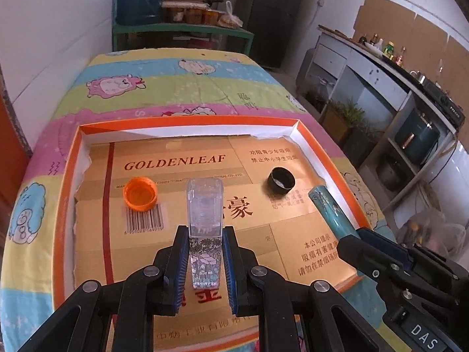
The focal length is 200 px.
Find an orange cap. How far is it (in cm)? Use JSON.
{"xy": [140, 192], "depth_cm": 17.8}
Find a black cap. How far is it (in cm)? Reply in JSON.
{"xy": [281, 181], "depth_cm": 22.0}
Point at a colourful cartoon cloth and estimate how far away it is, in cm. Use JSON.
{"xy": [164, 81], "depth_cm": 35.7}
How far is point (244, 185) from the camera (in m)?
0.215
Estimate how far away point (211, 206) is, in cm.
11.7
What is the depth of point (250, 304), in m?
0.066
